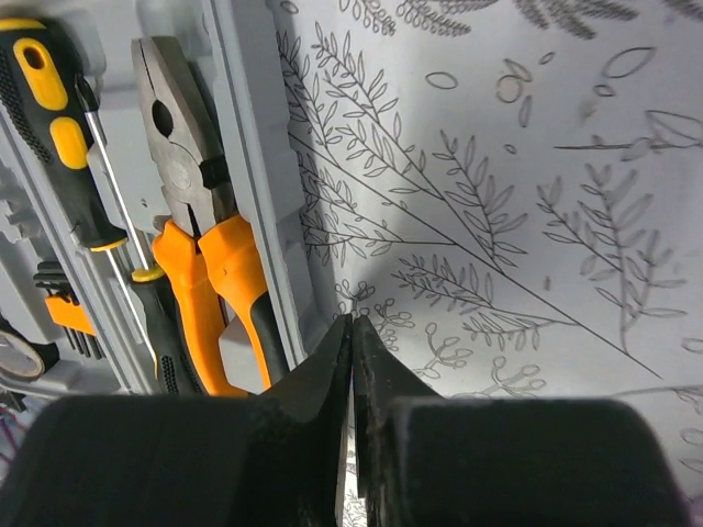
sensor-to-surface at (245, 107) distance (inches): 4.3
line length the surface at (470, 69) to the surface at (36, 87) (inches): 5.4
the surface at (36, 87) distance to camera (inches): 5.5
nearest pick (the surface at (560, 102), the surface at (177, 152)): surface at (560, 102)
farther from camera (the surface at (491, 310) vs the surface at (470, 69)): surface at (491, 310)
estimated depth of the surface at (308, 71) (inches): 4.8
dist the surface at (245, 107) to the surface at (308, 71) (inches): 0.9
